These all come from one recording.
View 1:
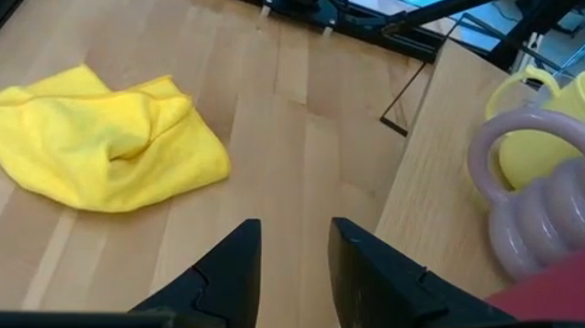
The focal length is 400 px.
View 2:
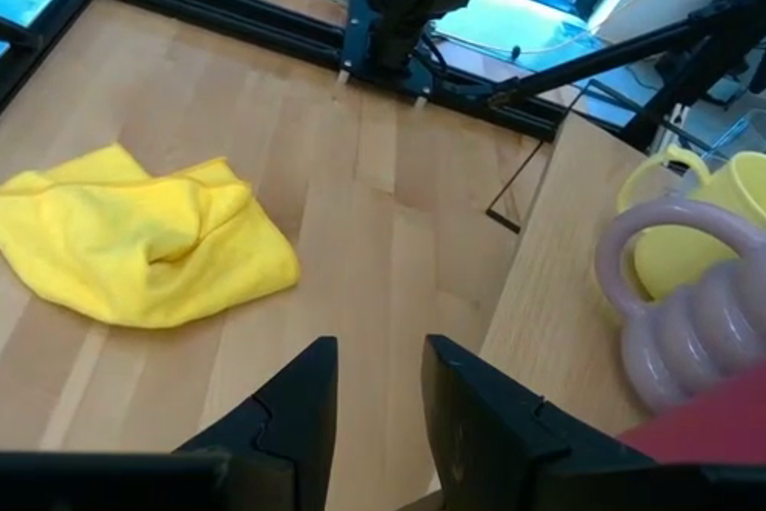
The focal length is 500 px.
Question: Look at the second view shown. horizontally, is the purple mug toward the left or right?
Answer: right

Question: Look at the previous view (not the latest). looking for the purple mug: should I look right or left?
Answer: right

